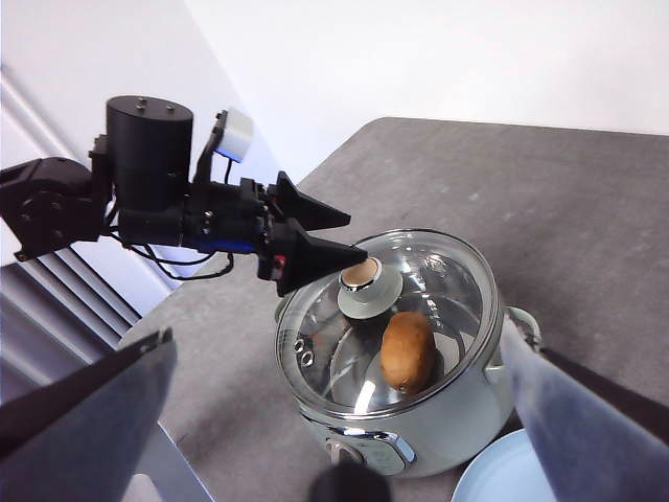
Please report the left/right offset of the potato from the gripper. Say it as you would aloud.
Seven centimetres right
how far in front of the tool tip is the potato, along the approach
Say it as you would aloud.
Twenty-nine centimetres
